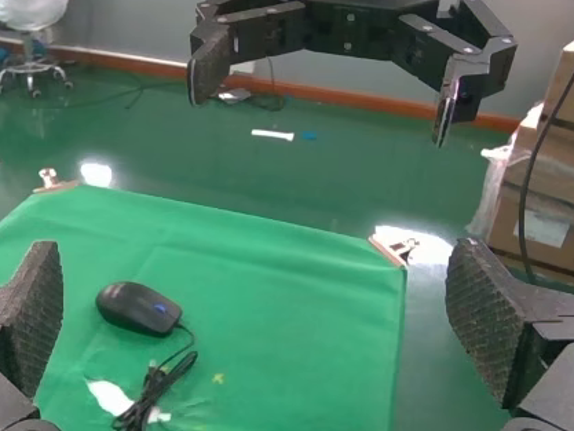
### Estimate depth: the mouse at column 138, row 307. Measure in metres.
0.7 m

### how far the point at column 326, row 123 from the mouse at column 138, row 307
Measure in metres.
2.4 m

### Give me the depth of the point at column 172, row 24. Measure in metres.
3.1 m

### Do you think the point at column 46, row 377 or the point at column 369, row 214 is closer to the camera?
the point at column 46, row 377

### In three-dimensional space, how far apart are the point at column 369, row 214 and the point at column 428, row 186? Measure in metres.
0.4 m

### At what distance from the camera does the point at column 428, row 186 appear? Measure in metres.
2.5 m

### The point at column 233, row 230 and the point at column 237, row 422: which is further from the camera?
the point at column 233, row 230

